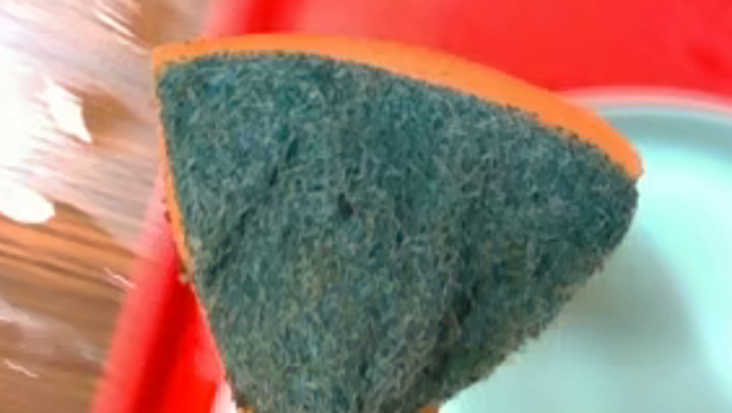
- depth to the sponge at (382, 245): 86 mm
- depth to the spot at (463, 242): 89 mm
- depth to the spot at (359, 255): 86 mm
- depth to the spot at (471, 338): 90 mm
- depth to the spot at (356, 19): 204 mm
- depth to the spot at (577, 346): 207 mm
